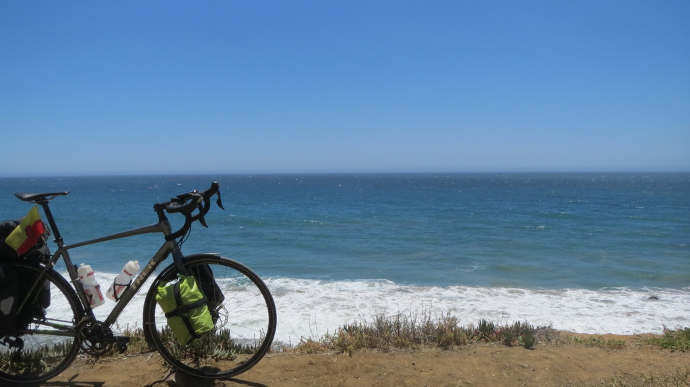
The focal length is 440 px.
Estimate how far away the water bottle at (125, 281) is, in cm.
306.2
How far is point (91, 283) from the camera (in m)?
3.098
